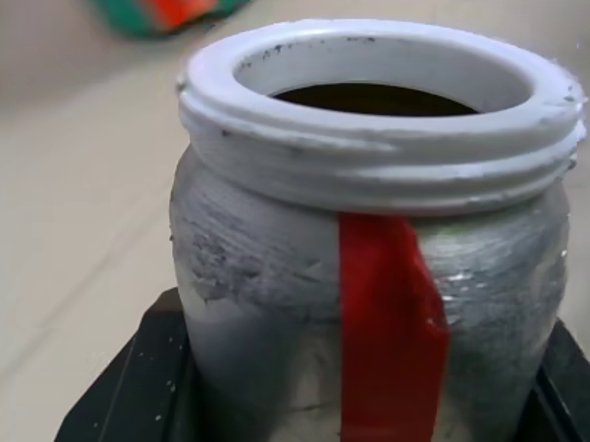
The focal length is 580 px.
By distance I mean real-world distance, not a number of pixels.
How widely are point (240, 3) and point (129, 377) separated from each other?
403 mm

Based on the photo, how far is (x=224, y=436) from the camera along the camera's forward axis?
0.221ft

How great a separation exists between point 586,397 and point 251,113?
0.05 m

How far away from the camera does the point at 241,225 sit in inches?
2.20

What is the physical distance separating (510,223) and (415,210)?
0.01 meters

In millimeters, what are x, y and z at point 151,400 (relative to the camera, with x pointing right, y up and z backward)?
(-16, -20, -62)

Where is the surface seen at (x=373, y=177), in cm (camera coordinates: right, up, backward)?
(0.7, 0.4, -5.1)

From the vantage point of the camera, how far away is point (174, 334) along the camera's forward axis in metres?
0.07

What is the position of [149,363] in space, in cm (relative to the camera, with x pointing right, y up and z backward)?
(-1.7, -1.7, -6.7)

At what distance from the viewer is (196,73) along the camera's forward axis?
2.44 inches

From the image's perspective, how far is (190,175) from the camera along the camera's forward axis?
6.1 cm

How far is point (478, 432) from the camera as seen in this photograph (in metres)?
0.06

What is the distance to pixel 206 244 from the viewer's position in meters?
0.06

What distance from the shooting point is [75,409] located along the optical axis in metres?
0.06

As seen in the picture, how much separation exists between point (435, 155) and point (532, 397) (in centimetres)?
3.3

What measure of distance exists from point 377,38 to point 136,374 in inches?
1.88

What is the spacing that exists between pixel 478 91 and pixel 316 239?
29mm

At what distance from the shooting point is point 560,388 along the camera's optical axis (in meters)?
0.06
